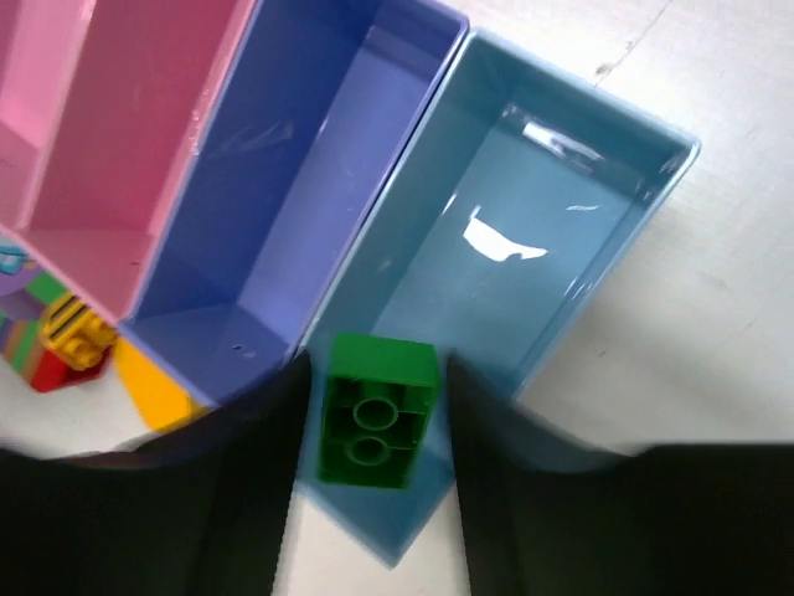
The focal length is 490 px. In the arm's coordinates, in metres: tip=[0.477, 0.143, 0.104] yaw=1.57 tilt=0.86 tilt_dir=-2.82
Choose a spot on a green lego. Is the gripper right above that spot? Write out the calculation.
Green lego: pixel (385, 381)
Where the gripper would land: (376, 359)
Error right in the image ≈ 0.007 m
Error up in the image ≈ -0.003 m
Image right, in the arm's axes = (cos(yaw), sin(yaw)) = (cos(1.57), sin(1.57)) = (0.001, 1.000)
Image up, in the arm's axes = (-sin(yaw), cos(yaw)) = (-1.000, 0.001)
Move = error right · image right + error up · image up = 0.007 · (0.001, 1.000) + (-0.003) · (-1.000, 0.001) = (0.003, 0.007) m
Goal = tip + move = (0.477, 0.143) + (0.003, 0.007) = (0.480, 0.150) m
Length of the move = √(0.003² + 0.007²) = 0.008 m
Lined up (within 0.02 m)? 0.008 < 0.02, so yes
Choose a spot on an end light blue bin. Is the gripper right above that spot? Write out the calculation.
End light blue bin: pixel (530, 176)
Where the gripper would land: (376, 359)
Error right in the image ≈ 0.036 m
Error up in the image ≈ 0.067 m
Image right, in the arm's axes = (cos(yaw), sin(yaw)) = (cos(1.57), sin(1.57)) = (0.001, 1.000)
Image up, in the arm's axes = (-sin(yaw), cos(yaw)) = (-1.000, 0.001)
Move = error right · image right + error up · image up = 0.036 · (0.001, 1.000) + 0.067 · (-1.000, 0.001) = (-0.067, 0.036) m
Goal = tip + move = (0.477, 0.143) + (-0.067, 0.036) = (0.410, 0.179) m
Length of the move = √((-0.067)² + 0.036²) = 0.076 m
Lined up (within 0.02 m)? 0.076 ≥ 0.02, so no
